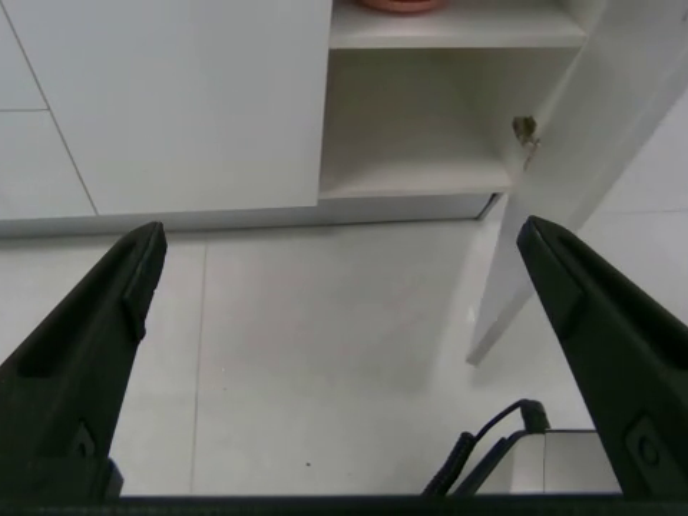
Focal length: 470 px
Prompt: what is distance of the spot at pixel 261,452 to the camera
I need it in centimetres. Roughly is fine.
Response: 67 centimetres.

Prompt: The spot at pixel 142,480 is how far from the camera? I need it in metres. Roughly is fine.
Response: 0.63 metres.

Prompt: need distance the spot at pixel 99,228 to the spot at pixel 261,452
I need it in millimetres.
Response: 525 millimetres.

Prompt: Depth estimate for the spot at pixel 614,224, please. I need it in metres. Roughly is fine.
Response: 1.05 metres.

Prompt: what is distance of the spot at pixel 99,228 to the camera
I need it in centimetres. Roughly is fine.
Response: 88 centimetres.

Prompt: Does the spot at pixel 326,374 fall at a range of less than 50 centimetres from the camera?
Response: No.

